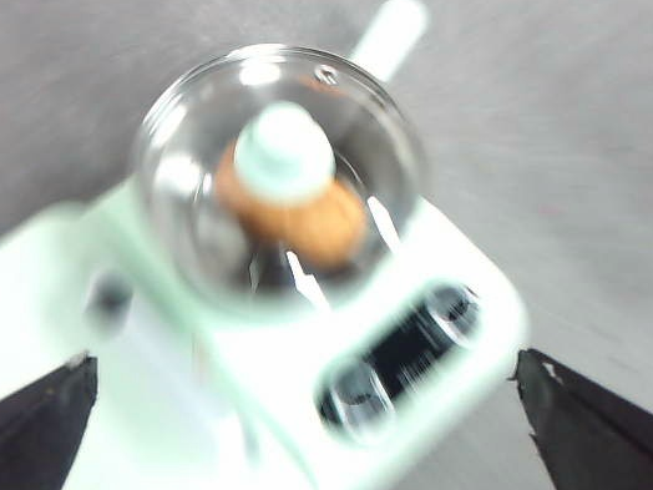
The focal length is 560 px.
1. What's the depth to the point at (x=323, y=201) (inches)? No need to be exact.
12 inches.
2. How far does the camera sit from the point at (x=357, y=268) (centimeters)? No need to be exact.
30 centimeters.
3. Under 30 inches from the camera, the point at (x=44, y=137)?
Yep.
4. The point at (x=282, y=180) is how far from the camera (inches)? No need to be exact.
11 inches.
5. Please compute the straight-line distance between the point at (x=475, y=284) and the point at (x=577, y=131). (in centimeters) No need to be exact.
20 centimeters.
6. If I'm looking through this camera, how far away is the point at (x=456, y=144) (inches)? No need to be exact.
19 inches.
